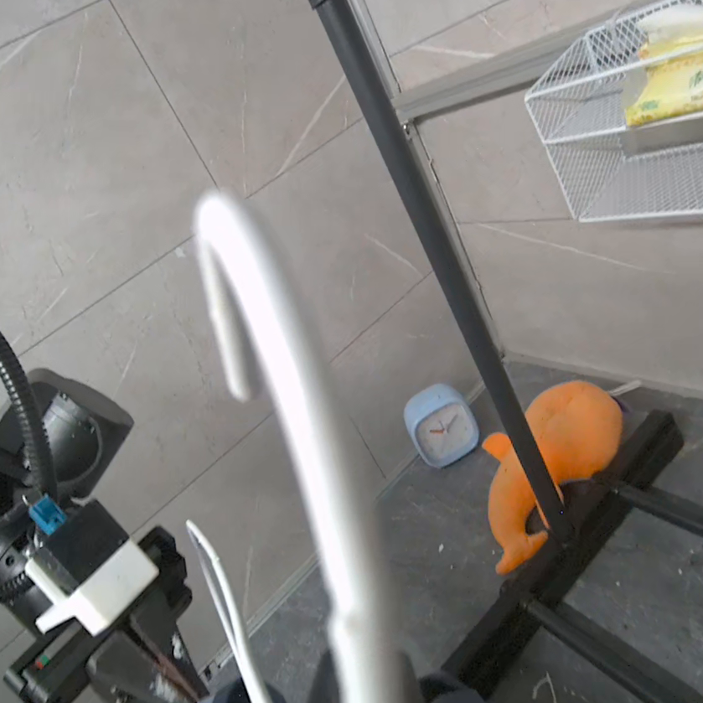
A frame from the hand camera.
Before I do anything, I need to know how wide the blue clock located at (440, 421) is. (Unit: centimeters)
9.0 centimeters
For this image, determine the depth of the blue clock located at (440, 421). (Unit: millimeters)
782 millimeters
